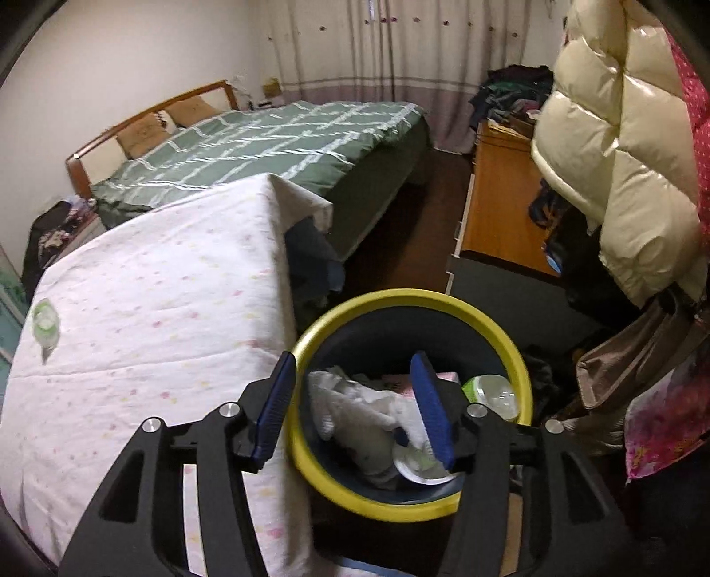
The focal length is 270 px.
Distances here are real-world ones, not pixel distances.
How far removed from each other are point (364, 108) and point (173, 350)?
6.266ft

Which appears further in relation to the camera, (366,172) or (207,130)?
(207,130)

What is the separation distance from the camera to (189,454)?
0.200 ft

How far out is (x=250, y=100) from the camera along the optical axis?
255.2 cm

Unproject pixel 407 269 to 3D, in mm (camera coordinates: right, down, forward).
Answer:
(283, -110, 1380)

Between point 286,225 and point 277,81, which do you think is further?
point 277,81

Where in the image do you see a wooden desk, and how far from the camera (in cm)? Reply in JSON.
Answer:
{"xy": [502, 209], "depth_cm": 63.9}

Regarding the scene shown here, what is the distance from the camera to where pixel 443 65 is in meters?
1.82

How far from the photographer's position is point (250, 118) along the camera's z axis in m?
1.86

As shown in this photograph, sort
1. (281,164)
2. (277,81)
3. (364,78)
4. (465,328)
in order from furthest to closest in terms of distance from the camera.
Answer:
(277,81) > (364,78) > (281,164) > (465,328)

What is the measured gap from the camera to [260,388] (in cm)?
8.8

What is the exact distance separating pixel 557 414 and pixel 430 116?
2.73m

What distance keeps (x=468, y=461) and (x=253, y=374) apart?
170 millimetres

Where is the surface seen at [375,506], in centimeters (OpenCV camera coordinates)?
(1.8, 15.9, 15.5)

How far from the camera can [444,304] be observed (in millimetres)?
286

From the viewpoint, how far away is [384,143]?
1.12 m

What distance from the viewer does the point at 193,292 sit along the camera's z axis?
0.835 feet

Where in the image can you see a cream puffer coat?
(621,156)

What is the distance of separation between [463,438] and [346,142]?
3.683ft

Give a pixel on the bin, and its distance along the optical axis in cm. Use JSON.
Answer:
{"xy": [520, 373], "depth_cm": 21.7}
